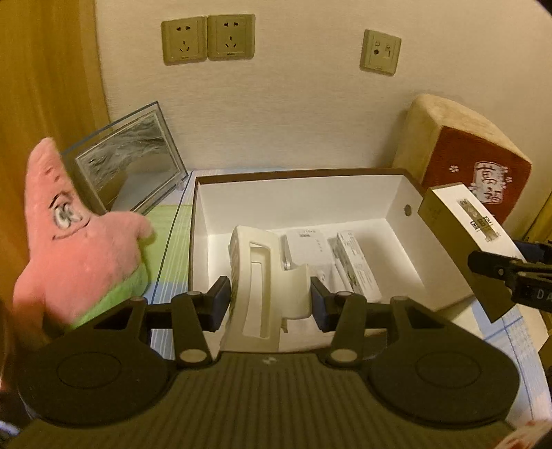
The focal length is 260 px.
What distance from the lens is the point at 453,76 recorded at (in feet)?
1.388

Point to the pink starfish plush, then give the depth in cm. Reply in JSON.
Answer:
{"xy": [79, 241], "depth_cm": 21.9}

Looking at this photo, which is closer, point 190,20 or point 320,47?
point 190,20

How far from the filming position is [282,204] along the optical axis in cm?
39.3

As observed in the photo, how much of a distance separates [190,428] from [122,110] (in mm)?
553

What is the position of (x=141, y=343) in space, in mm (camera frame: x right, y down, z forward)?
(-37, 36, 61)

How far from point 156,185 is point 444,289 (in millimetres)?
521

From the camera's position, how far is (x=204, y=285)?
0.293m

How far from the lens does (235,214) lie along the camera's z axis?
0.392 meters

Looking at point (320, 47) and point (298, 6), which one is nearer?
point (298, 6)

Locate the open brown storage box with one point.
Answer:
(207, 241)

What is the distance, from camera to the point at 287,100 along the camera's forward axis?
469 mm

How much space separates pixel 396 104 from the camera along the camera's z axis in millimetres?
481

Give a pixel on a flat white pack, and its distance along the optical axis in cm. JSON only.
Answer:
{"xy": [355, 269], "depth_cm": 33.5}

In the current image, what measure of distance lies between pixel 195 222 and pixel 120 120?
25.0 cm

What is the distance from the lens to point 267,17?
35.2 cm

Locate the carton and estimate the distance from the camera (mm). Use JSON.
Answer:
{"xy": [462, 235], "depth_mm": 177}

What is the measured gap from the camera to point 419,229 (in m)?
0.364

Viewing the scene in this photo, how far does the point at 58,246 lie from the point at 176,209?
0.863ft

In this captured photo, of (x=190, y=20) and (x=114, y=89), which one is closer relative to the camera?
(x=190, y=20)

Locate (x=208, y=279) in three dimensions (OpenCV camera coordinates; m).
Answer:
(-0.084, 0.083, 0.341)
